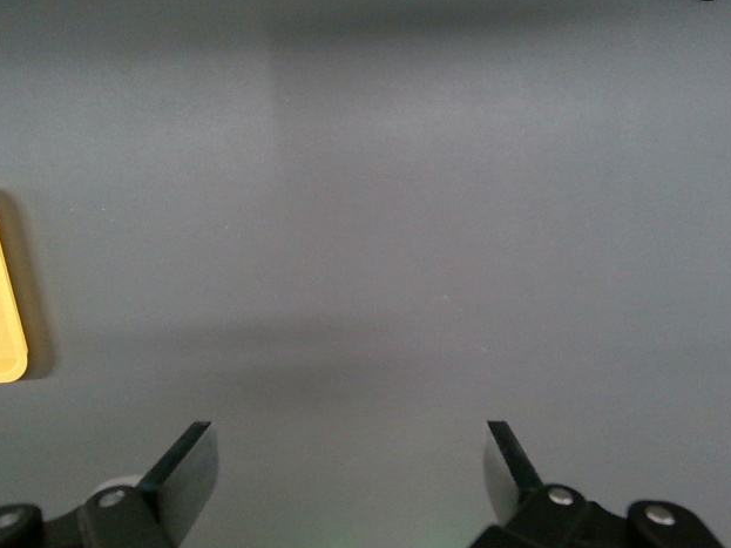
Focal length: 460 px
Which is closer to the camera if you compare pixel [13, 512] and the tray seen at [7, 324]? pixel [13, 512]
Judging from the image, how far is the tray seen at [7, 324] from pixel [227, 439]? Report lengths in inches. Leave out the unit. 13.4
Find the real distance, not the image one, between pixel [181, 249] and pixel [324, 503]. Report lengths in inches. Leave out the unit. 16.2
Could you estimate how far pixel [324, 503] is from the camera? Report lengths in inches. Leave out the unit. 25.7
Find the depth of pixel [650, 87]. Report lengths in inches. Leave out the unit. 20.5
